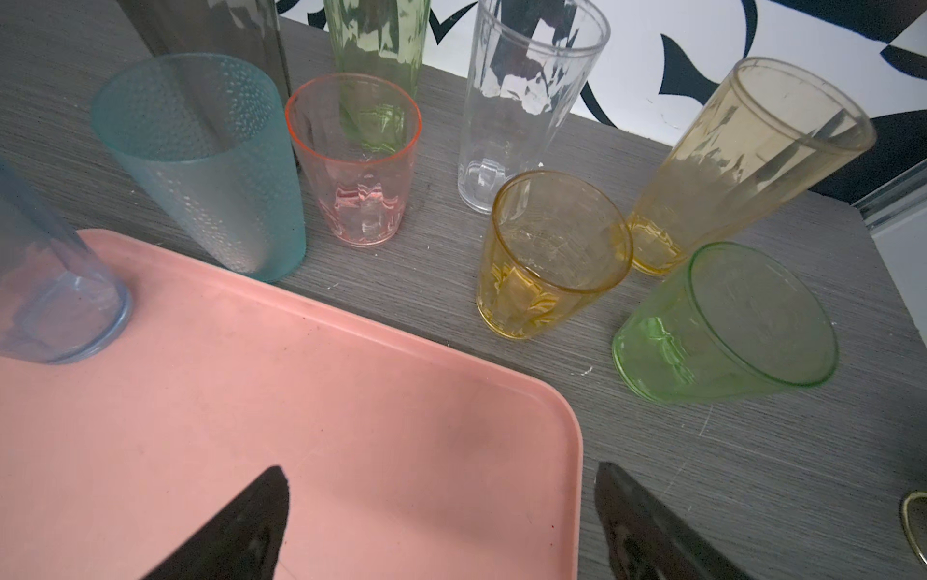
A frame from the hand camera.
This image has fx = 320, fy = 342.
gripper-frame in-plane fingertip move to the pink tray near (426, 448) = 0.9 cm to the left, then 8.6 cm down
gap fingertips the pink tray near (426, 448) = 11.7 cm
